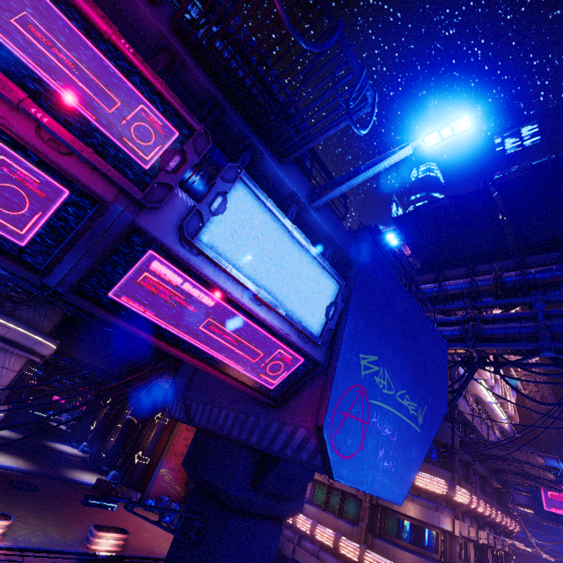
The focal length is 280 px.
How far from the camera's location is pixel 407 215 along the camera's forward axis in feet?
45.6

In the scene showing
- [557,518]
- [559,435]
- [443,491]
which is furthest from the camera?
[559,435]

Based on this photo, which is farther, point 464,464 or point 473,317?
point 464,464

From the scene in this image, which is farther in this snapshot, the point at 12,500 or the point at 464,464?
the point at 464,464

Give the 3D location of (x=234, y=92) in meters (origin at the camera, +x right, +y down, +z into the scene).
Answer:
(-0.91, -3.64, 5.44)

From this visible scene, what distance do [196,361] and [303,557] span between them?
21.5 meters

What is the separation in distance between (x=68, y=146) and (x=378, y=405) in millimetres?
7835

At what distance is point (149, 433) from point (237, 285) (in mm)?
33763

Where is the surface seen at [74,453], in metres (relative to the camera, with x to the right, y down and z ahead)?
(-26.40, 21.92, 35.88)

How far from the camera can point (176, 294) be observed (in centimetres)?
462

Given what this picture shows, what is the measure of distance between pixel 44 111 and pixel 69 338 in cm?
2927

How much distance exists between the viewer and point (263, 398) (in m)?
6.30

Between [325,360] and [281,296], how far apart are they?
2063 mm

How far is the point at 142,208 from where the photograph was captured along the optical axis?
12.6ft

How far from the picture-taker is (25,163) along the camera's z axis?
10.9 feet

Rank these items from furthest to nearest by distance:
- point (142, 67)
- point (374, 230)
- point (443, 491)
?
point (443, 491) → point (374, 230) → point (142, 67)

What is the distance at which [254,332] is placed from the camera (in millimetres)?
5441

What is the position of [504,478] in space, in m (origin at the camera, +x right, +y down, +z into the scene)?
(21.28, 18.76, 26.86)

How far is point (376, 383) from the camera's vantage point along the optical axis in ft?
23.7

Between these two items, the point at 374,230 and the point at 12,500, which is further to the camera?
the point at 12,500

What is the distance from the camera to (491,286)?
45.2 ft

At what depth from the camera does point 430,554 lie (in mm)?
16266

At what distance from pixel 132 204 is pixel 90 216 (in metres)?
0.53
